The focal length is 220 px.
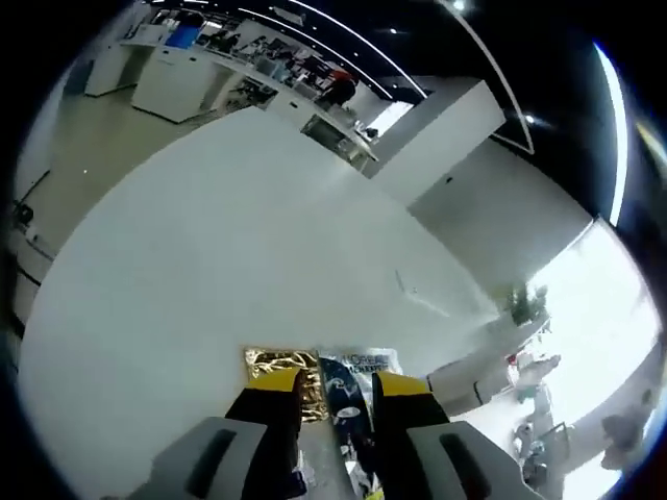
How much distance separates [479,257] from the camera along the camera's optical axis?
2322mm

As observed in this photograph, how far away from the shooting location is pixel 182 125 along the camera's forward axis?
4.929ft

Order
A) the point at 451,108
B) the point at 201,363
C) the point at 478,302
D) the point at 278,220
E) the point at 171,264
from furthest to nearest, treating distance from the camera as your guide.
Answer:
the point at 451,108 > the point at 478,302 > the point at 278,220 > the point at 171,264 > the point at 201,363

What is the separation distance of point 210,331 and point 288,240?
17.0cm

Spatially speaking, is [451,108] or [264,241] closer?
[264,241]

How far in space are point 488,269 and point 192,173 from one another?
9.133 feet

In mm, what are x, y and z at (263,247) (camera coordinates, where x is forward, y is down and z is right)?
(251, -29, -92)

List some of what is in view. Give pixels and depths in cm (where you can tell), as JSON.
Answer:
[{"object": "dark sachet", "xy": [349, 385], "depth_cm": 18.7}, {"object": "gold sachet", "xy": [276, 365]}]

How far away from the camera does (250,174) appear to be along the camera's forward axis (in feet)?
1.06

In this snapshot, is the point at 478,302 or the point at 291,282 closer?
the point at 291,282

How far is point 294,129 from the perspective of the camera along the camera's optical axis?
0.70 meters

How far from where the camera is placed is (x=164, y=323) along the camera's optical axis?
127mm

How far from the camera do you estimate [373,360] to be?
23.5 cm

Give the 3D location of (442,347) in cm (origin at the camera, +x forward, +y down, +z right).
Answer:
(41.2, 16.1, 21.5)

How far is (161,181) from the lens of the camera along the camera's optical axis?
7.29 inches

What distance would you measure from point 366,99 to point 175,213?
6.79 m

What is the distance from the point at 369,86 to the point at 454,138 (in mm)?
4388

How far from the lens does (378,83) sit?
14.673ft
